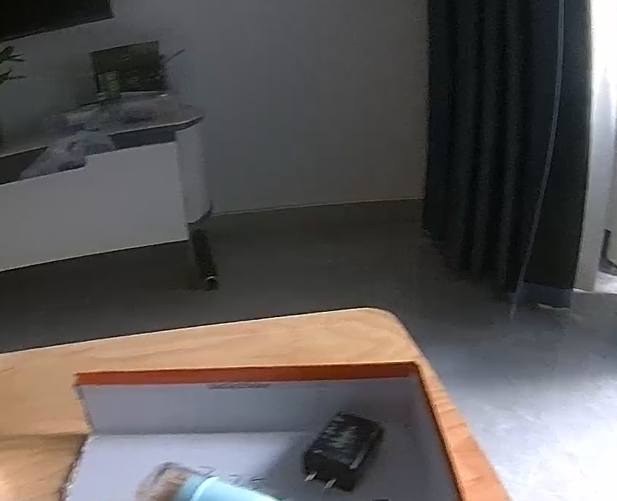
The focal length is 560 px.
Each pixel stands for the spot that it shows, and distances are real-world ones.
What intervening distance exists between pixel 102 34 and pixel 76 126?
34.9 cm

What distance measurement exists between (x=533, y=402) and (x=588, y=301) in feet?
1.70

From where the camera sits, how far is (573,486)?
0.78m

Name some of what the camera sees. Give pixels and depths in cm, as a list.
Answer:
- black plug charger (342, 450): 30.5 cm
- orange-rimmed box (232, 409): 34.2 cm

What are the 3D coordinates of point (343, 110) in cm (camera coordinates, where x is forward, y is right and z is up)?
(164.1, 10.9, 42.3)

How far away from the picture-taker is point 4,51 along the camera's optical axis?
3.964 feet

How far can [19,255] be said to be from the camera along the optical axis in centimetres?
114.4

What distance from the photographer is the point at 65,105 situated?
4.780 feet

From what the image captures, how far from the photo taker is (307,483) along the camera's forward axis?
0.30 metres

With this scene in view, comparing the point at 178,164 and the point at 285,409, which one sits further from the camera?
the point at 178,164

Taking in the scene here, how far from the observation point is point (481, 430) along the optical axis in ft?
2.98

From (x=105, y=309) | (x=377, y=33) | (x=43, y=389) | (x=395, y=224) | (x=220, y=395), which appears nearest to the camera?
(x=220, y=395)

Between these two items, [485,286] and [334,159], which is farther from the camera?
[334,159]

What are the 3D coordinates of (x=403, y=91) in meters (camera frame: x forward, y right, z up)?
(1.639, 0.292, 0.490)

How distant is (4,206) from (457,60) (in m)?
1.15

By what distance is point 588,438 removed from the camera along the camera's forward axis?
2.893ft

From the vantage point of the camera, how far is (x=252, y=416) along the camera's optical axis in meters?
0.34

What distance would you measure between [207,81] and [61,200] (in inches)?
23.59
